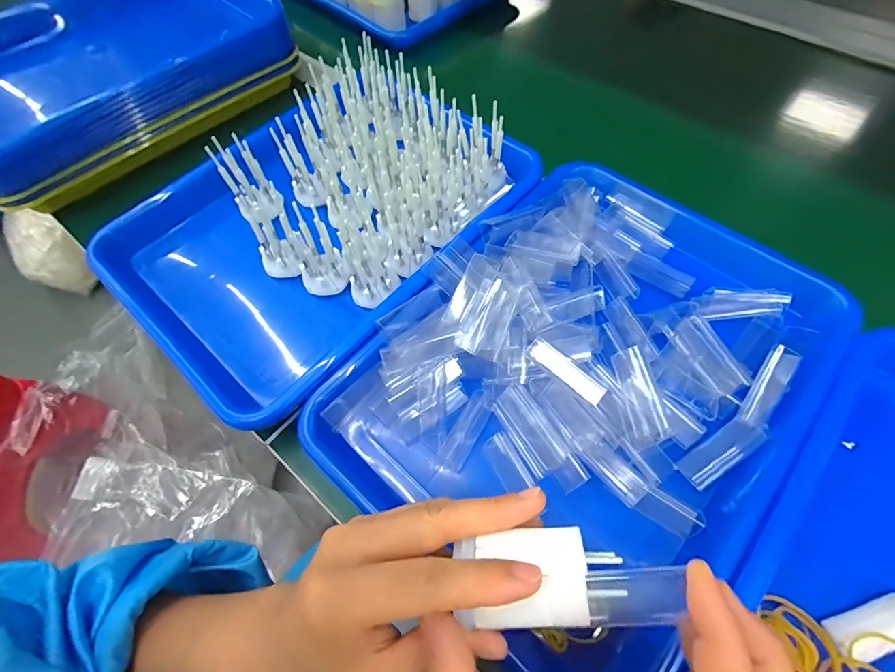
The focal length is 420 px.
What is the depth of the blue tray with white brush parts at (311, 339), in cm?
35.8
